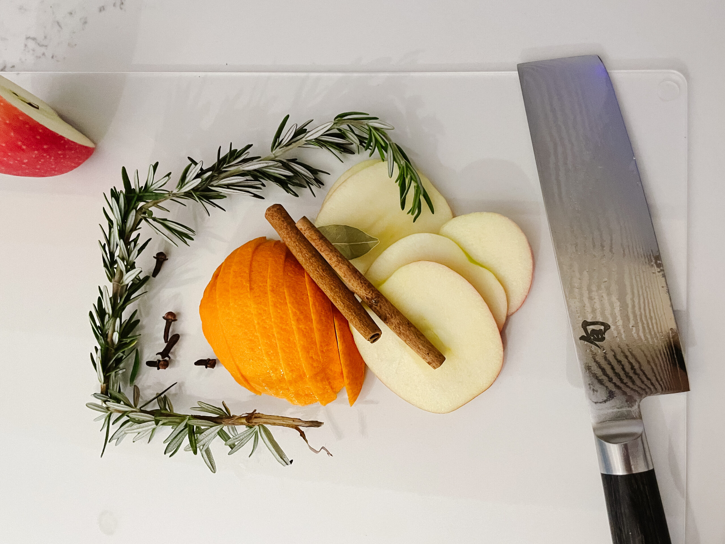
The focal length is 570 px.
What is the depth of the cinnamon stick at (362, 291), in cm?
25.2
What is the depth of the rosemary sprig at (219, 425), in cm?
26.5
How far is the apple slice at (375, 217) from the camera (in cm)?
27.3
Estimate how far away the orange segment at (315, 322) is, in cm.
25.0
